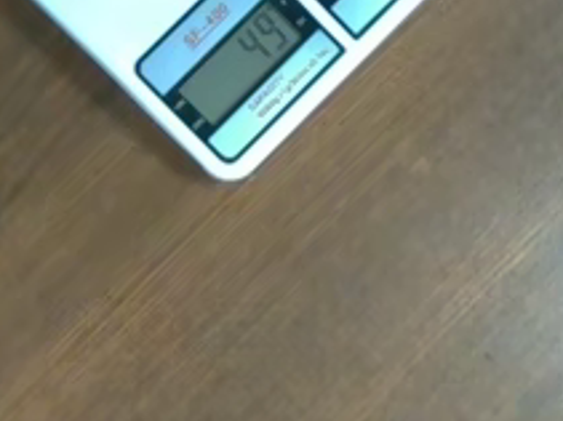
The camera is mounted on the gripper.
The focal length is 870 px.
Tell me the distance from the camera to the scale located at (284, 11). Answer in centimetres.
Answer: 35.7 centimeters.
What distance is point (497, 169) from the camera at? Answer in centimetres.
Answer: 37.5 centimeters.
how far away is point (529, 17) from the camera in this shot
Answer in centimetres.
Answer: 38.6 centimeters.
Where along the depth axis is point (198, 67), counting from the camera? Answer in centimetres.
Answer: 35.0 centimeters.
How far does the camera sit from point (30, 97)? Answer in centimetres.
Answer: 36.3 centimeters.
